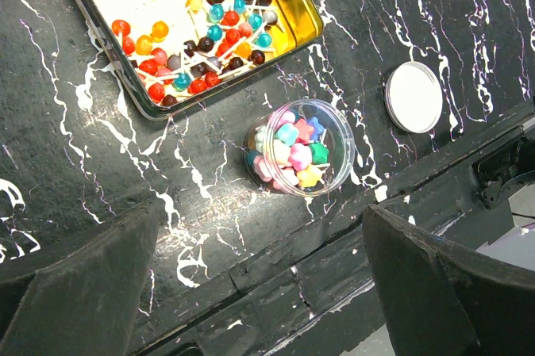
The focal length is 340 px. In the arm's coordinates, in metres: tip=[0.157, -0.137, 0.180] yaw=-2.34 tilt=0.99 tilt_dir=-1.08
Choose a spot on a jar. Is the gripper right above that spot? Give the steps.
Jar: pixel (281, 173)
Spot straight below the gripper: (179, 195)
Gap right in the picture ≈ 0.074 m
Gap up in the picture ≈ 0.020 m
Picture right, in the arm's axes = (cos(yaw), sin(yaw)) = (cos(-2.34), sin(-2.34)) = (-0.696, -0.718)
Picture up, in the arm's axes = (-sin(yaw), cos(yaw)) = (0.718, -0.696)
Move = gap right · picture right + gap up · picture up = 0.074 · (-0.696, -0.718) + 0.020 · (0.718, -0.696) = (-0.037, -0.067) m
Goal = tip + move = (0.157, -0.137) + (-0.037, -0.067) = (0.120, -0.204) m
Distance to move = √((-0.037)² + (-0.067)²) = 0.077 m
Lined up (within 0.02 m)? 0.077 ≥ 0.02, so no
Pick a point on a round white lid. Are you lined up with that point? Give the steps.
Round white lid: pixel (414, 97)
Spot straight below the gripper: (179, 195)
Gap right in the picture ≈ 0.276 m
Gap up in the picture ≈ 0.114 m
Picture right, in the arm's axes = (cos(yaw), sin(yaw)) = (cos(-2.34), sin(-2.34)) = (-0.696, -0.718)
Picture up, in the arm's axes = (-sin(yaw), cos(yaw)) = (0.718, -0.696)
Move = gap right · picture right + gap up · picture up = 0.276 · (-0.696, -0.718) + 0.114 · (0.718, -0.696) = (-0.110, -0.278) m
Goal = tip + move = (0.157, -0.137) + (-0.110, -0.278) = (0.047, -0.415) m
Distance to move = √((-0.110)² + (-0.278)²) = 0.299 m
Lined up (within 0.02 m)? 0.299 ≥ 0.02, so no
